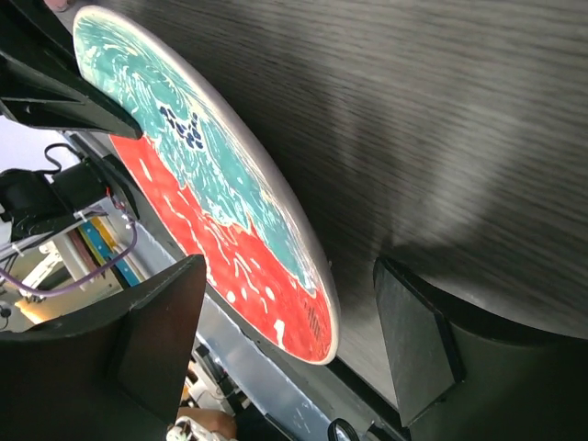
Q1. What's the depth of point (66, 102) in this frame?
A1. It's roughly 8.7 in from the lens.

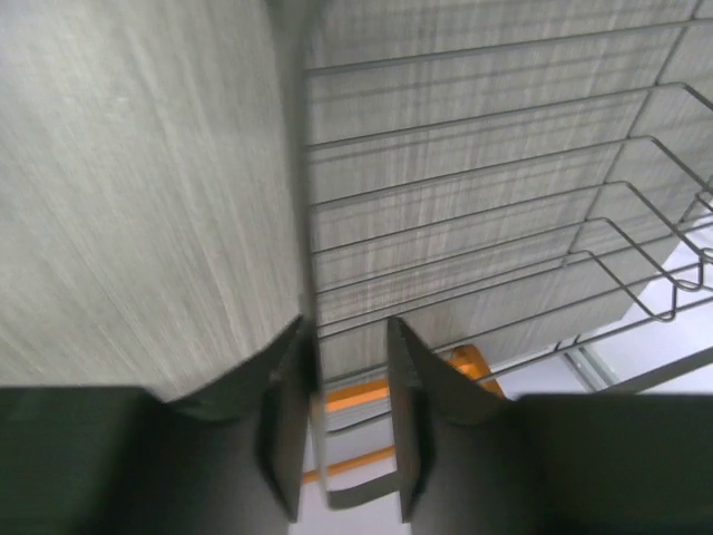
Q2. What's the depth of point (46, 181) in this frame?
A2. It's roughly 6.7 in from the lens.

